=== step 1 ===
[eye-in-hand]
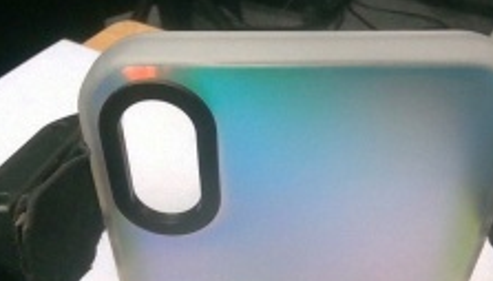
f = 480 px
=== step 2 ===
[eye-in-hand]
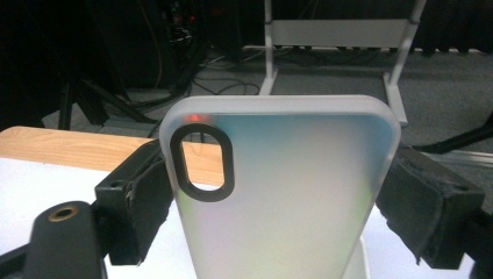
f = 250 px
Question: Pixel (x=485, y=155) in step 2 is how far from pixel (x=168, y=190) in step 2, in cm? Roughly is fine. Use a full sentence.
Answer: The straight-line distance between pixel (x=168, y=190) in step 2 and pixel (x=485, y=155) in step 2 is 152 cm.

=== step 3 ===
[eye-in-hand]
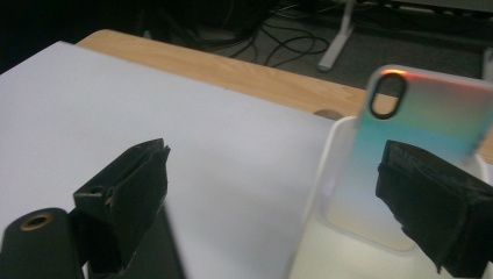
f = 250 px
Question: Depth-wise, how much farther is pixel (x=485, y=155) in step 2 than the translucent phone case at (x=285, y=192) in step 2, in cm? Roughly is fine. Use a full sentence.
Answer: Depth-wise, pixel (x=485, y=155) in step 2 exceeds the translucent phone case at (x=285, y=192) in step 2 by 105 cm.

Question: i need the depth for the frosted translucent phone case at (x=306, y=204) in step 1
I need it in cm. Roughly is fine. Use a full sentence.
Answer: The frosted translucent phone case at (x=306, y=204) in step 1 has a depth from the camera of 8 cm.

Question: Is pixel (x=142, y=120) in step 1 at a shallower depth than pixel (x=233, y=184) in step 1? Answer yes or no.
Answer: no

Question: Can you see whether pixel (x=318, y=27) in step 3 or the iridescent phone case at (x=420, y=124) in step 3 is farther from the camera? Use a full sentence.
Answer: Between the iridescent phone case at (x=420, y=124) in step 3 and pixel (x=318, y=27) in step 3, the one that lies farther from the camera is pixel (x=318, y=27) in step 3.

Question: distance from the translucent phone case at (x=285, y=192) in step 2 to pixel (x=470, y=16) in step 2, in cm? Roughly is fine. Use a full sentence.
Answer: The real-world distance between the translucent phone case at (x=285, y=192) in step 2 and pixel (x=470, y=16) in step 2 is approximately 221 cm.

